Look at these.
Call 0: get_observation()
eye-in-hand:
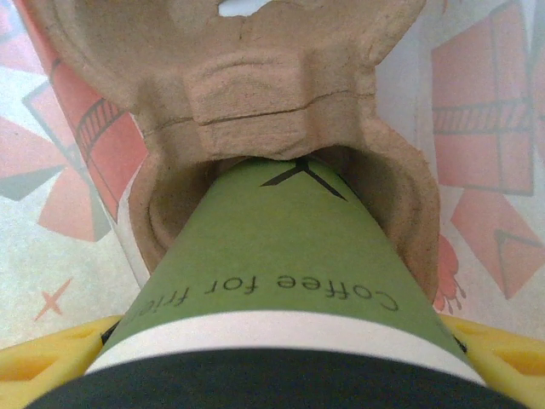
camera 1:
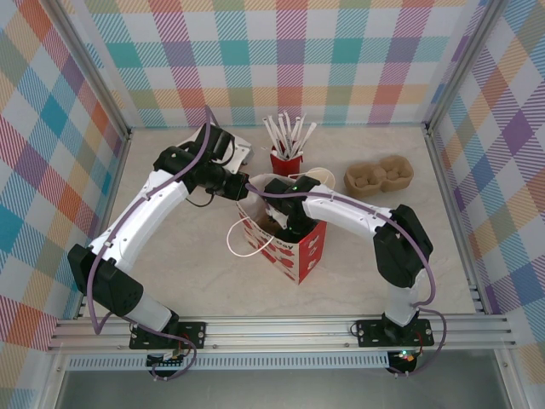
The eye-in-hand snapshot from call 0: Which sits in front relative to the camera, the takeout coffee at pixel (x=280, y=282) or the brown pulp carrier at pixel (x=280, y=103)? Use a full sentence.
Of the takeout coffee at pixel (x=280, y=282) and the brown pulp carrier at pixel (x=280, y=103), nearest the camera position is the takeout coffee.

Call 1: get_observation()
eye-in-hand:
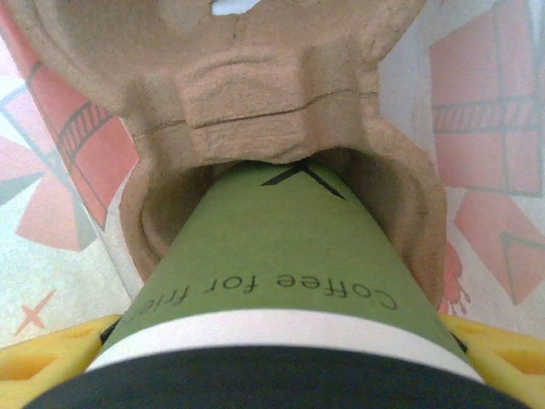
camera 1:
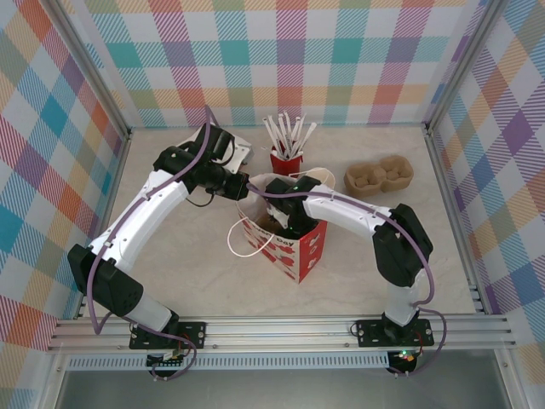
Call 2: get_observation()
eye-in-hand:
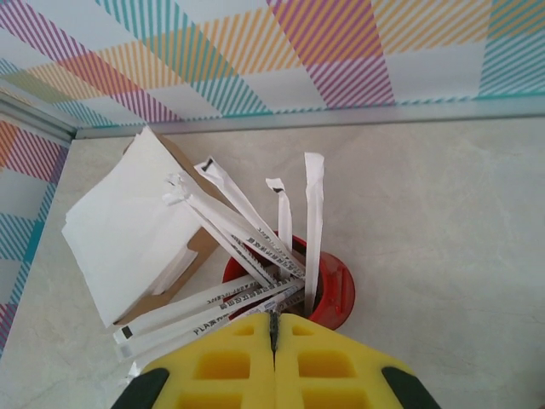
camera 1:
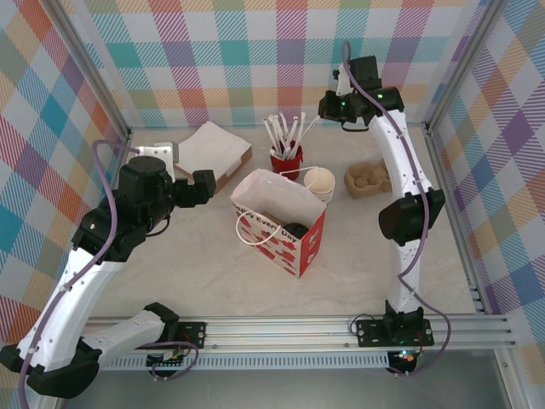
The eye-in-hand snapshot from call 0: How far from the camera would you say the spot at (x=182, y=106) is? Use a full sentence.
The spot at (x=182, y=106) has a depth from the camera of 98 millimetres.

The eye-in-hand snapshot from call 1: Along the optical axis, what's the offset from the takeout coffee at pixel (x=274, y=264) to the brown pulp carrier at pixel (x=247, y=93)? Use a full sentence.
Subtracting the depth of the takeout coffee at pixel (x=274, y=264) from that of the brown pulp carrier at pixel (x=247, y=93) gives 24 millimetres.

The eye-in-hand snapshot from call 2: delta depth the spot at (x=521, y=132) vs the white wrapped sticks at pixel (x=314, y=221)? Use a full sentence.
The depth gap between the white wrapped sticks at pixel (x=314, y=221) and the farther spot at (x=521, y=132) is 98 millimetres.

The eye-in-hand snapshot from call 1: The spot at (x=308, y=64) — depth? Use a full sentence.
From where the picture was taken, the spot at (x=308, y=64) is about 86 millimetres away.

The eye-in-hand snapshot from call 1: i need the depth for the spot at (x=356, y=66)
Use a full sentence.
Relative to the camera, the spot at (x=356, y=66) sits at a depth of 86 millimetres.

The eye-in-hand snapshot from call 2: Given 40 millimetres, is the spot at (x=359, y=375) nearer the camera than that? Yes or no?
no

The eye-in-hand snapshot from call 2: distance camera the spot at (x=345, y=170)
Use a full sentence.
Seen from the camera, the spot at (x=345, y=170) lies at a depth of 405 millimetres.

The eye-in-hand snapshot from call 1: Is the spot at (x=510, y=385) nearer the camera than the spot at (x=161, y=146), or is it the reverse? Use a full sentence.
Measured from the camera, the closer of the spot at (x=510, y=385) and the spot at (x=161, y=146) is the spot at (x=510, y=385).

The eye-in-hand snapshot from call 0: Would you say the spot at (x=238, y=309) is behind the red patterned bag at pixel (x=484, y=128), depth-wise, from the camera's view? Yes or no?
no

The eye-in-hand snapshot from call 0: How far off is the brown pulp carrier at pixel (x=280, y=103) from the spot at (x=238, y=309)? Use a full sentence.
Measured point to point, the spot at (x=238, y=309) and the brown pulp carrier at pixel (x=280, y=103) are 61 millimetres apart.

